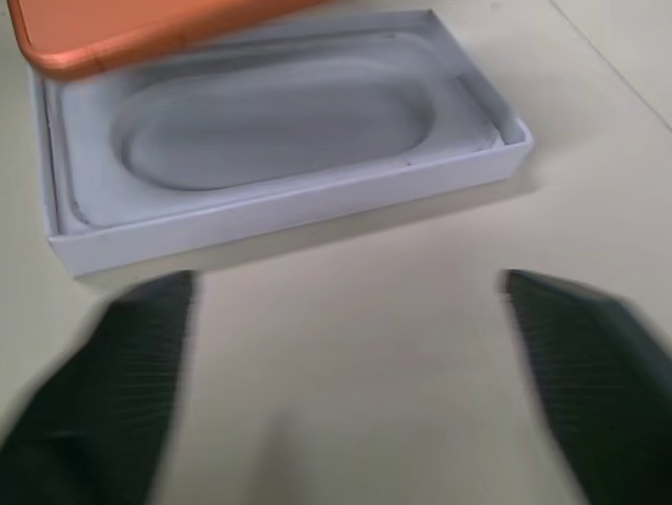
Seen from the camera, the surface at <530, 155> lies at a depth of nine inches.
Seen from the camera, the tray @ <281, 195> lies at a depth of seven inches.
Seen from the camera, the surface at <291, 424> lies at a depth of five inches.
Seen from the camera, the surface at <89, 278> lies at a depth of six inches.
